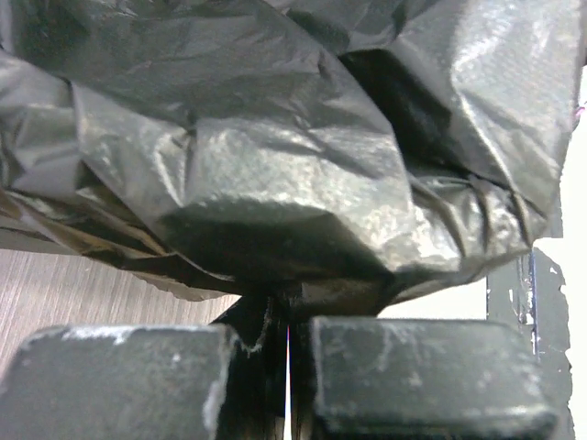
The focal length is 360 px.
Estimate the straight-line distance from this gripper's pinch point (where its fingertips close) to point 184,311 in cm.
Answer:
24.7

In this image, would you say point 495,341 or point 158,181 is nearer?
point 495,341

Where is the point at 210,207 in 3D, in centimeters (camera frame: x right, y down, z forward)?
(-1.5, -0.3, 6.4)

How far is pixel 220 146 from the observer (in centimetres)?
6.6

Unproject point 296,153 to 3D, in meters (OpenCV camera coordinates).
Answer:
(0.000, -0.013, 0.067)

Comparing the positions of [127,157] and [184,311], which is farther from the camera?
[184,311]

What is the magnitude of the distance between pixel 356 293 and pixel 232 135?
0.039 meters

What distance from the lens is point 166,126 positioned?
6.6 centimetres

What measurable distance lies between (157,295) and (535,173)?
1.156ft

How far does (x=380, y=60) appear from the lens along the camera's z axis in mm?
76

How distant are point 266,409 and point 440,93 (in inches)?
2.71

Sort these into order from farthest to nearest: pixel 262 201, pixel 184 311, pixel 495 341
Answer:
1. pixel 184 311
2. pixel 262 201
3. pixel 495 341

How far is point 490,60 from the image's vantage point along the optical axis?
0.238 ft

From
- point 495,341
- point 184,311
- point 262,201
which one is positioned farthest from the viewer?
point 184,311

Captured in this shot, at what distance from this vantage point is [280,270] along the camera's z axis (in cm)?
7.3

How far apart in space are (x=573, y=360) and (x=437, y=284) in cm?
47.9

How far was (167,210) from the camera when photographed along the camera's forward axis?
0.065 metres

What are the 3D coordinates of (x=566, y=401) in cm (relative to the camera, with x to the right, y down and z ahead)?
(30.6, 20.1, 40.1)

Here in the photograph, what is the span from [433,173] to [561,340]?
0.471 metres

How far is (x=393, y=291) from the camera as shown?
0.228 feet

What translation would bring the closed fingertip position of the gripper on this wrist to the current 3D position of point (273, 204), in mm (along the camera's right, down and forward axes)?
(0, -21, -86)

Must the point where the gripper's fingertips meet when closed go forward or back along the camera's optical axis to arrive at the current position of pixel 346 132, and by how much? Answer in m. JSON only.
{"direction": "back", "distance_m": 0.079}

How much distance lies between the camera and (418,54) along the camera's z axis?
0.239 feet

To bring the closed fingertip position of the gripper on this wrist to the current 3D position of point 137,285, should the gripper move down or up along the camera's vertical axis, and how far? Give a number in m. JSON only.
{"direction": "down", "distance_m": 0.045}

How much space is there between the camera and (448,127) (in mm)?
73

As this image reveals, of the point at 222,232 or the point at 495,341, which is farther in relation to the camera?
the point at 222,232
